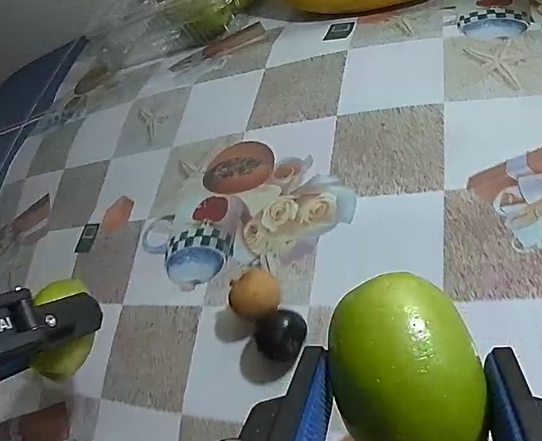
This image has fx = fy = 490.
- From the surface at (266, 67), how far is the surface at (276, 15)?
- Somewhere around 83 mm.
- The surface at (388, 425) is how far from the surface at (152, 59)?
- Around 448 mm.
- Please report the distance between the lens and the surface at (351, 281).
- The surface at (351, 281) sits about 237 mm away.
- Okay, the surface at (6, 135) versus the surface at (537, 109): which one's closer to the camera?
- I'd say the surface at (537, 109).
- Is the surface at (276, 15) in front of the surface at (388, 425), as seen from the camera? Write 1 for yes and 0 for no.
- 0
